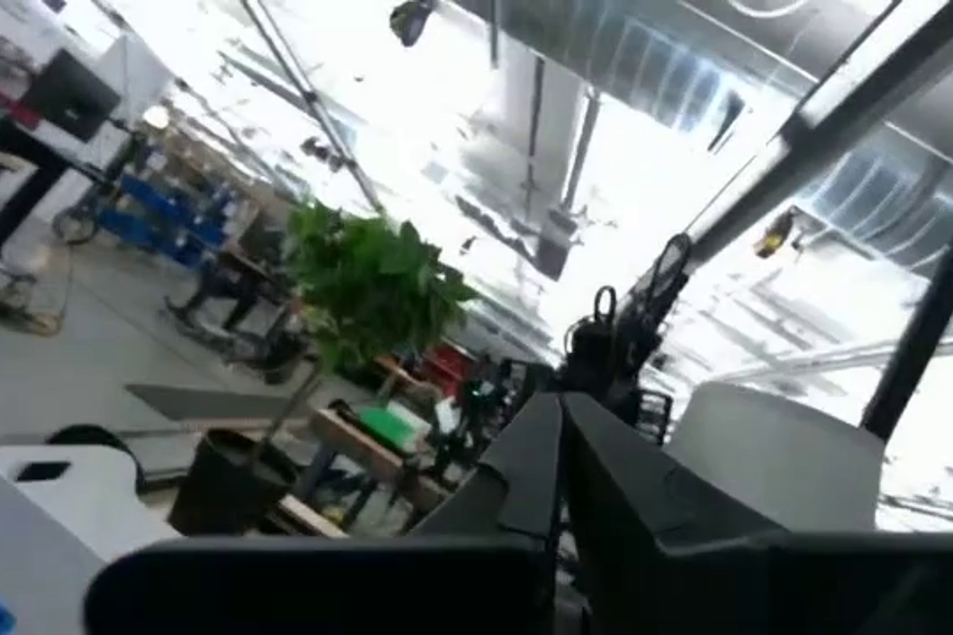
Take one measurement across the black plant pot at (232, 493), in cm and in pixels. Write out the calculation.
Real span ≈ 9.5 cm
Opposite edges: (188, 473), (268, 509)
Span in the image = √((268 - 188)² + (509 - 473)²) = 88 px
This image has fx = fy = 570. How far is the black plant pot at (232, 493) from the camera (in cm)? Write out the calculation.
Depth = focal length × real span / span in the image = 570 × 9.5 / 88 = 61.5 cm
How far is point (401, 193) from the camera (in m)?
4.90
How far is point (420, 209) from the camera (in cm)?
490.6
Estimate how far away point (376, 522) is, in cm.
280.7
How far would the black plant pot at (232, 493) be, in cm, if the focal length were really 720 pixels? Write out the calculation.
Depth = focal length × real span / span in the image = 720 × 9.5 / 88 = 77.7 cm
